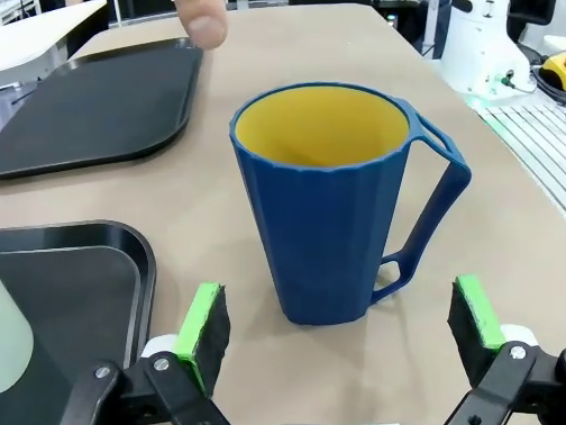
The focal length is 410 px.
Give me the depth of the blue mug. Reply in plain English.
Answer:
The camera sees the blue mug at a depth of 8.6 inches.
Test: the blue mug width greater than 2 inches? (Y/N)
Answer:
Y.
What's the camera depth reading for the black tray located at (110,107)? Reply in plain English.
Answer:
The distance between the lens and the black tray located at (110,107) is 16.8 inches.
